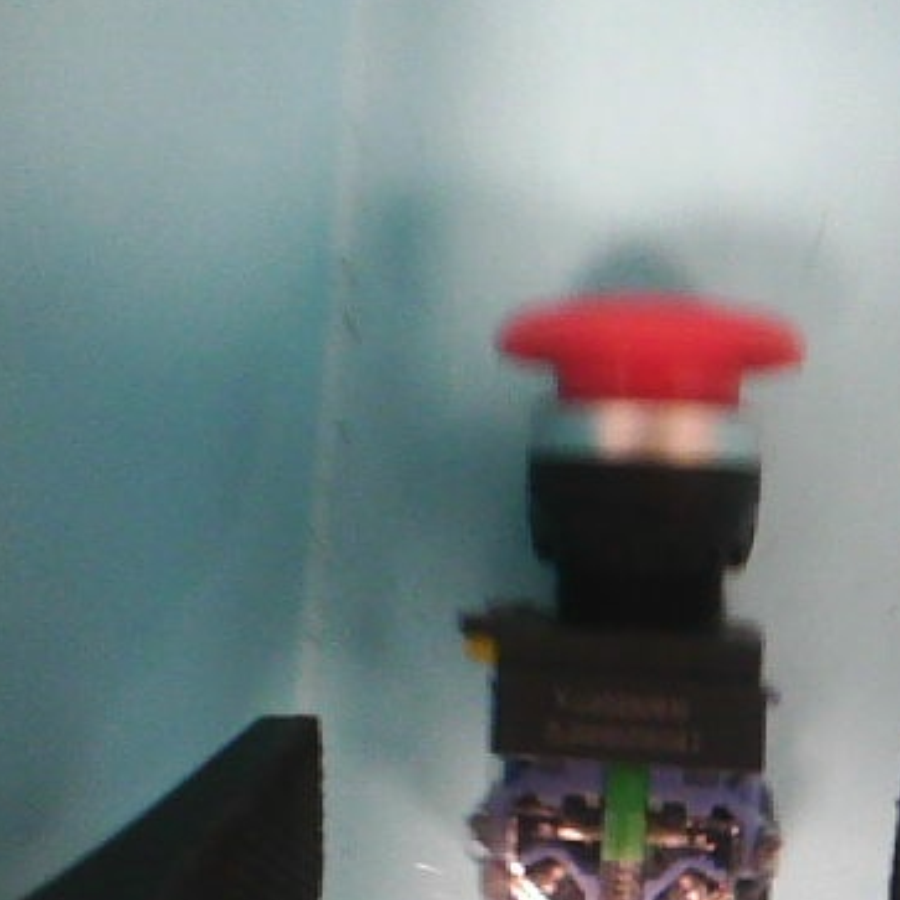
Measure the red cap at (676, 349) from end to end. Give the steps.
Real size ≈ 3.8 cm
Opposite edges: (501, 344), (801, 353)
Size in the image = √((801 - 501)² + (353 - 344)²) = 300 px
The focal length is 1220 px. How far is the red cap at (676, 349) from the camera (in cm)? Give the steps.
Depth = focal length × real size / size in the image = 1220 × 3.8 / 300 = 15.5 cm
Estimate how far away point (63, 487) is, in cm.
12.4
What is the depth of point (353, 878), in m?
0.178
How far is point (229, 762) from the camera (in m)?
0.101
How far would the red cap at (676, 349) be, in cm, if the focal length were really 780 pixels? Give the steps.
Depth = focal length × real size / size in the image = 780 × 3.8 / 300 = 9.9 cm
